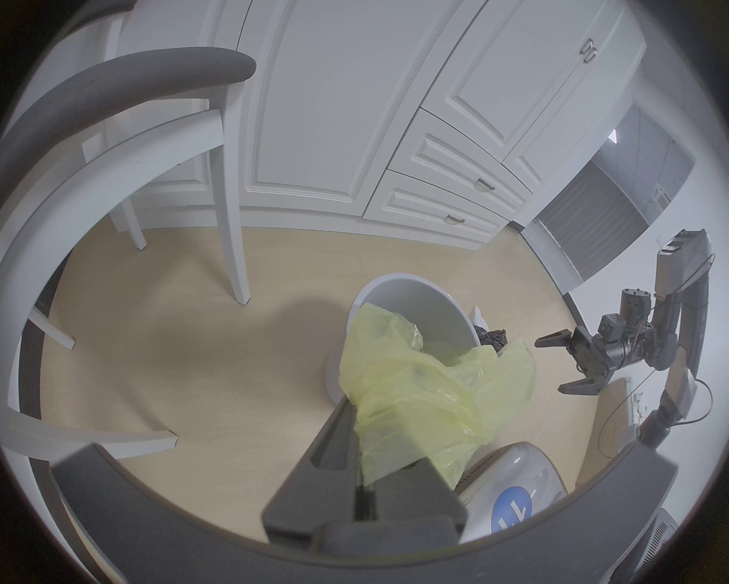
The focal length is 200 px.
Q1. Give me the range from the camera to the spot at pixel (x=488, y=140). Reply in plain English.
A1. The distance between the camera and the spot at pixel (x=488, y=140) comes out to 43.9 cm.

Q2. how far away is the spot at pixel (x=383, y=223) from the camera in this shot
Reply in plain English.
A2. The range from the camera to the spot at pixel (x=383, y=223) is 68.2 cm.

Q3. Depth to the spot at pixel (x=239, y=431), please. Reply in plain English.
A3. The camera is separated from the spot at pixel (x=239, y=431) by 27.6 cm.

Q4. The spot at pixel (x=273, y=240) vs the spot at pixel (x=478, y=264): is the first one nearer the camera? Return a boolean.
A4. True

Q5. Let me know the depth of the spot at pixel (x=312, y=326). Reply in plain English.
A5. The estimated depth of the spot at pixel (x=312, y=326) from the camera is 45.1 cm.

